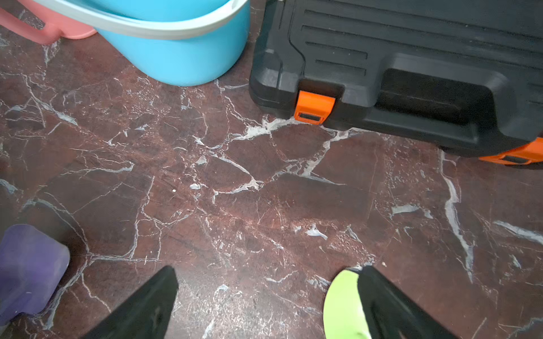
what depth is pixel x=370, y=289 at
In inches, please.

3.4 inches

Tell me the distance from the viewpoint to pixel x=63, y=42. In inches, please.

14.0 inches

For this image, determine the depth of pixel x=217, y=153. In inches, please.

11.8 inches

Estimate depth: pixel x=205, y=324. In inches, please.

9.7 inches

